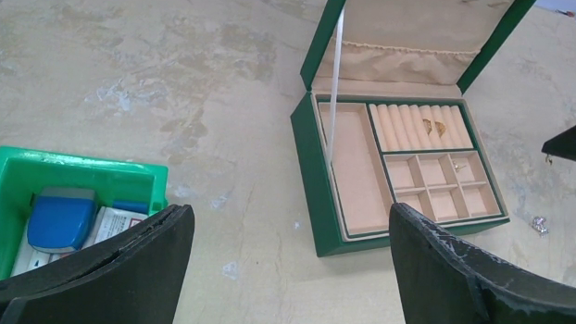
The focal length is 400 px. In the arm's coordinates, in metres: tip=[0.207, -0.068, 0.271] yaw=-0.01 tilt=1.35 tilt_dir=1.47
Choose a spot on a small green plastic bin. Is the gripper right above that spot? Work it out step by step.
Small green plastic bin: at (28, 169)
Going straight down, the gripper lands at: (200, 300)
Gap right in the image: about -0.147 m
Gap up in the image: about 0.079 m
Image right, in the arm's axes = (cos(yaw), sin(yaw)) = (cos(-0.01), sin(-0.01)) = (1.000, -0.010)
Image up, in the arm's axes = (-sin(yaw), cos(yaw)) = (0.010, 1.000)
Move = gap right * image right + gap up * image up = -0.147 * (1.000, -0.010) + 0.079 * (0.010, 1.000) = (-0.146, 0.080) m
Target = tip + move = (0.207, -0.068) + (-0.146, 0.080) = (0.061, 0.012) m
Distance to move = sqrt((-0.146)^2 + 0.080^2) = 0.166 m
Lined up (within 0.02 m)? 0.166 >= 0.02, so no
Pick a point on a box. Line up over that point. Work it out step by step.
Box: at (431, 0)
Going straight down, the gripper lands at: (200, 300)
Gap right in the image: about 0.176 m
Gap up in the image: about 0.278 m
Image right, in the arm's axes = (cos(yaw), sin(yaw)) = (cos(-0.01), sin(-0.01)) = (1.000, -0.010)
Image up, in the arm's axes = (-sin(yaw), cos(yaw)) = (0.010, 1.000)
Move = gap right * image right + gap up * image up = 0.176 * (1.000, -0.010) + 0.278 * (0.010, 1.000) = (0.179, 0.276) m
Target = tip + move = (0.207, -0.068) + (0.179, 0.276) = (0.386, 0.208) m
Distance to move = sqrt(0.179^2 + 0.276^2) = 0.329 m
Lined up before the move (within 0.02 m)? 0.329 >= 0.02, so no
